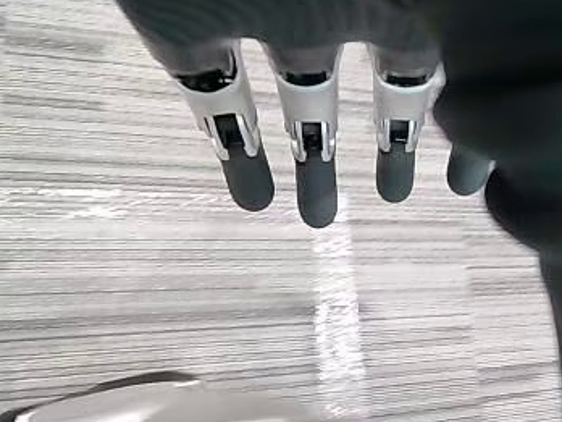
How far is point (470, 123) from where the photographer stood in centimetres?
6.0

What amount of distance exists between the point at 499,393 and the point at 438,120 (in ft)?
2.03

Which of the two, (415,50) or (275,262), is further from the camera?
(275,262)

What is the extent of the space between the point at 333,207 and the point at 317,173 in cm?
1.5

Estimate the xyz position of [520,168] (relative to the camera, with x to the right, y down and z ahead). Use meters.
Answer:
(0.030, -0.005, 0.058)

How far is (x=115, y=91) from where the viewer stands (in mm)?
582

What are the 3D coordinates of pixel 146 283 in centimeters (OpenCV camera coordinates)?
(-13.9, 7.8, 53.5)

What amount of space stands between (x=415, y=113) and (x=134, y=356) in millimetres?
444

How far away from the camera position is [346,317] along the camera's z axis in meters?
0.56

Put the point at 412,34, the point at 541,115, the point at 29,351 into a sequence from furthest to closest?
the point at 29,351
the point at 412,34
the point at 541,115

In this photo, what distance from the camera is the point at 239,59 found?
0.12 m

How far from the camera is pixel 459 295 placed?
59.3cm

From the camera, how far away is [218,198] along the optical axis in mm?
571

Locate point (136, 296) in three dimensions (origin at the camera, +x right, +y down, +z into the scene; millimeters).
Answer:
(-148, 90, 530)

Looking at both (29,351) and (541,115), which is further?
(29,351)

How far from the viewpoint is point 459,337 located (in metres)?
0.58

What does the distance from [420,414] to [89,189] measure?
1.465 ft

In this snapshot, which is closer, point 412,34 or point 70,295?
point 412,34

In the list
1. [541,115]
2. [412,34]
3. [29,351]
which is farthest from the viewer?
[29,351]

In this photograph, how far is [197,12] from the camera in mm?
90

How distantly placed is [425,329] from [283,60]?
0.52 meters

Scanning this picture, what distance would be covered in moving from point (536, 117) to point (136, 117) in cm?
56.3

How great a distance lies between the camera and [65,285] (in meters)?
0.52
